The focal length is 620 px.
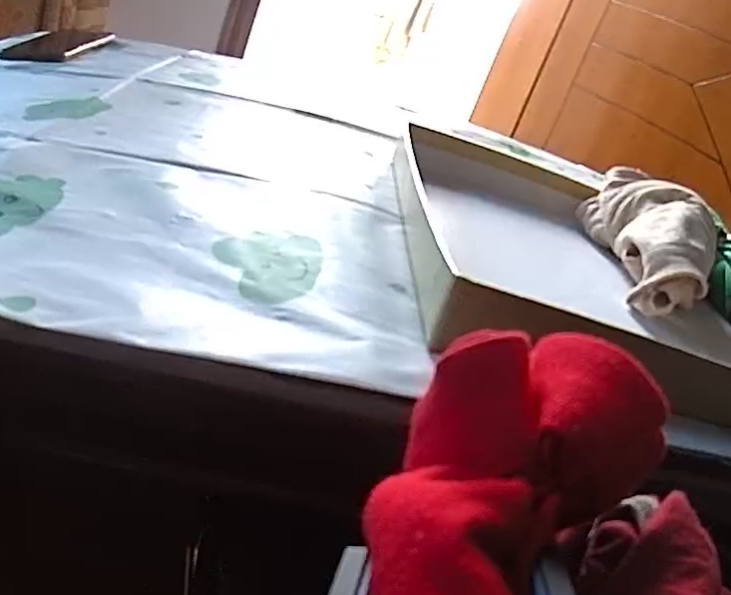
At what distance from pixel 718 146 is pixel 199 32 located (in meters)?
1.01

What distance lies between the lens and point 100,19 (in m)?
0.94

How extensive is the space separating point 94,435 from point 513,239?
0.26 meters

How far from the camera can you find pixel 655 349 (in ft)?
0.68

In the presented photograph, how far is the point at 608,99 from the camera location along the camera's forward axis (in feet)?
4.08

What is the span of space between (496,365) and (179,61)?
0.54m

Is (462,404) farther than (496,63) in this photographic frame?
No

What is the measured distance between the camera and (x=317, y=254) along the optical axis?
248 millimetres

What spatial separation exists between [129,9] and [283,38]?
5.765ft

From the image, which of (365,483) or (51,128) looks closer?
(365,483)

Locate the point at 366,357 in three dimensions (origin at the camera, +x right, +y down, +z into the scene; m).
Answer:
(0.000, 0.019, 0.190)

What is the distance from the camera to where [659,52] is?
1121 mm

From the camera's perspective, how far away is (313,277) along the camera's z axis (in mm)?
229

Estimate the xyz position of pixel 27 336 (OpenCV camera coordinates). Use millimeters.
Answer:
(-97, 7, 156)

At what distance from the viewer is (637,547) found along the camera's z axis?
117mm

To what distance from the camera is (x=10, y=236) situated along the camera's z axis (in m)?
0.20

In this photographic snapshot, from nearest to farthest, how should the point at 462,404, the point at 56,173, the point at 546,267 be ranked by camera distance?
1. the point at 462,404
2. the point at 56,173
3. the point at 546,267

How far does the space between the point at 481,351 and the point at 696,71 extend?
1228 millimetres

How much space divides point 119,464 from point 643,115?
1271 mm

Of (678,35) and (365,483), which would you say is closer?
(365,483)

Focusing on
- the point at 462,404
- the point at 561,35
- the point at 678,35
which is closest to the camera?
the point at 462,404

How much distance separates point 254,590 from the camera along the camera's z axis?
191 millimetres

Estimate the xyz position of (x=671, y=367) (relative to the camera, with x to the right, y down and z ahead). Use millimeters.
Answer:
(117, 24, 212)
